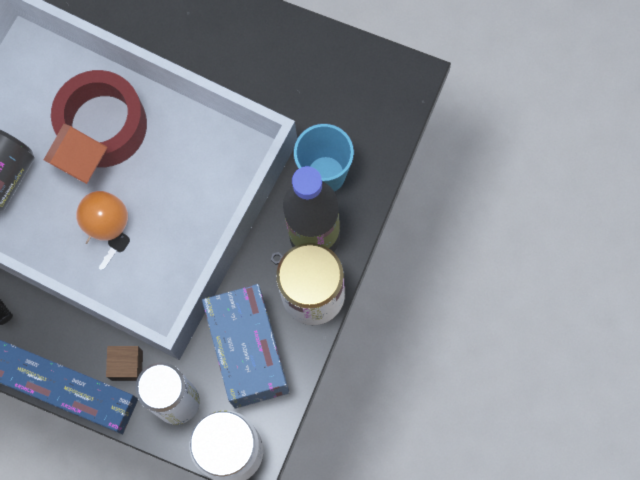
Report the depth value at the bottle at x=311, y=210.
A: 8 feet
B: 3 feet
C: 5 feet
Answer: C
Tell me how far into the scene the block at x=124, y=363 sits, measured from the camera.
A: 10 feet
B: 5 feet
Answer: B
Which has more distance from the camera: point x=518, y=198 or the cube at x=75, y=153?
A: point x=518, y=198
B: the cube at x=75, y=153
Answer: A
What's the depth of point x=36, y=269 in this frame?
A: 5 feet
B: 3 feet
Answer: A
